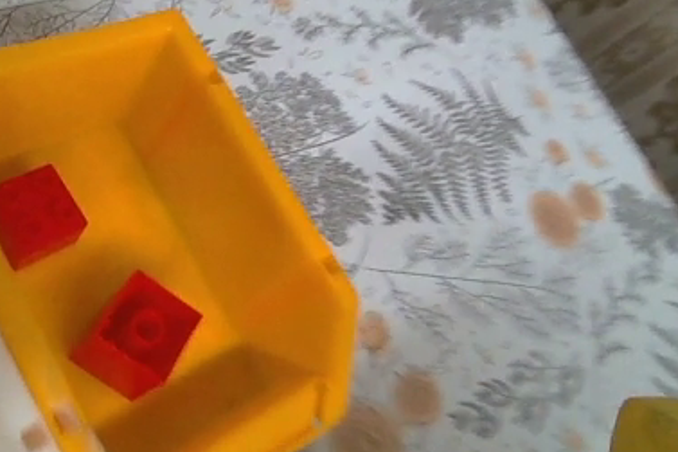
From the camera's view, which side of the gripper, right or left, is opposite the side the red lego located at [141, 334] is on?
right
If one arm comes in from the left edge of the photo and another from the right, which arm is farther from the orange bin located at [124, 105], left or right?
right
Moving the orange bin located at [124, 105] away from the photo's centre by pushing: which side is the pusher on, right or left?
right
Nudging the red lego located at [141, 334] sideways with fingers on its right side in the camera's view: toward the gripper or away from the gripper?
away from the gripper
